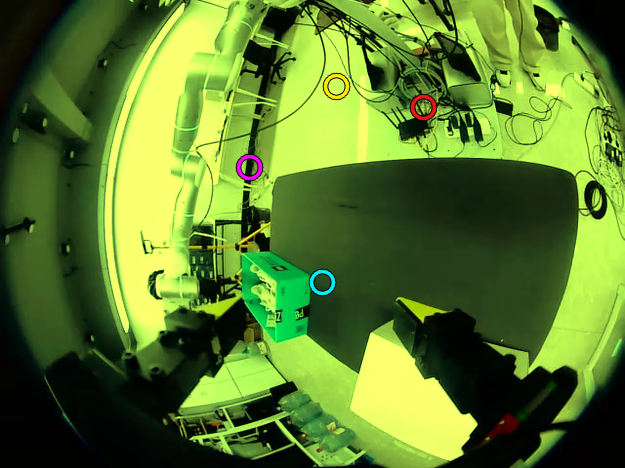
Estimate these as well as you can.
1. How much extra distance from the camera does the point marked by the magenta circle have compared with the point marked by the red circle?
255 cm
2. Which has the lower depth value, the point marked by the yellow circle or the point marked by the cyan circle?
the point marked by the cyan circle
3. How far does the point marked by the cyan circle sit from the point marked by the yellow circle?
196 cm
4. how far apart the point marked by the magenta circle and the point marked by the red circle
320 cm
